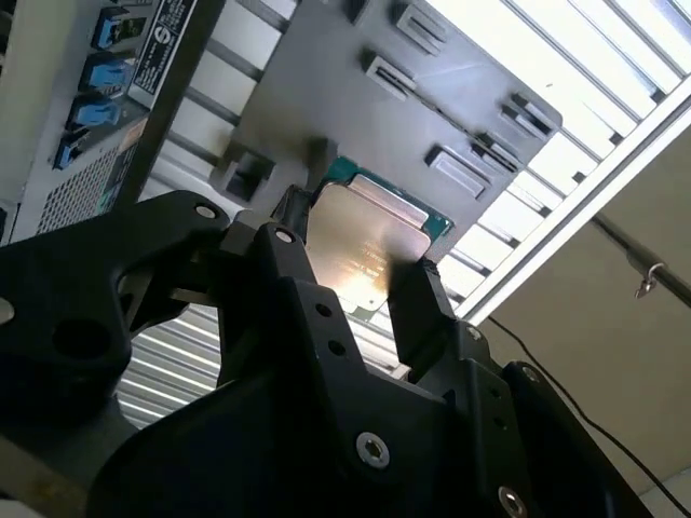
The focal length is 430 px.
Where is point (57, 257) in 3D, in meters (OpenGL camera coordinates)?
(-0.048, 0.000, -0.071)

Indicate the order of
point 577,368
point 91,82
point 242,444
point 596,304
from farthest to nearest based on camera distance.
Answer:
point 577,368 > point 596,304 > point 91,82 > point 242,444

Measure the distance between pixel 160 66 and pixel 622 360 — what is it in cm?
187.5

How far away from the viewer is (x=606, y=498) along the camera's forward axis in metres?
0.081

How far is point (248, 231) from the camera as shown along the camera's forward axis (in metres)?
0.114

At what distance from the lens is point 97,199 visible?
301mm

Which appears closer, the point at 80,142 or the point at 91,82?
the point at 91,82

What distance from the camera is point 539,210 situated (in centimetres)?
39.1

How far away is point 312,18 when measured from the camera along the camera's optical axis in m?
0.297

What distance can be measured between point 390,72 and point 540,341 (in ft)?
4.958

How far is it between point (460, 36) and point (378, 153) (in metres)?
0.103

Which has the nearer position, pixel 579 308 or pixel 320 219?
pixel 320 219

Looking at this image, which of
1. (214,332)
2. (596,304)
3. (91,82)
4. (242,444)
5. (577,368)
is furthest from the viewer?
(577,368)

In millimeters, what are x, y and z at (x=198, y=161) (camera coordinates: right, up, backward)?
(-122, 81, -355)

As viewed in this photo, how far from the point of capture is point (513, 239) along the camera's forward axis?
408 mm

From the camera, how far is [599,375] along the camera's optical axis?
1.674 m

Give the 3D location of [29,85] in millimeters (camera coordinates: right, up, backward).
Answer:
(-119, 65, -159)

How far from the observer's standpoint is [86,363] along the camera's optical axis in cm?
5.9

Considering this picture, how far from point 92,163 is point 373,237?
7.87 inches

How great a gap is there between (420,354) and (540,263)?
33.9 cm

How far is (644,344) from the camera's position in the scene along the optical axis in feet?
5.214

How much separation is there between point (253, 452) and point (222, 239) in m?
0.057

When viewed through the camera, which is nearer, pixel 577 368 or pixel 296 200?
pixel 296 200
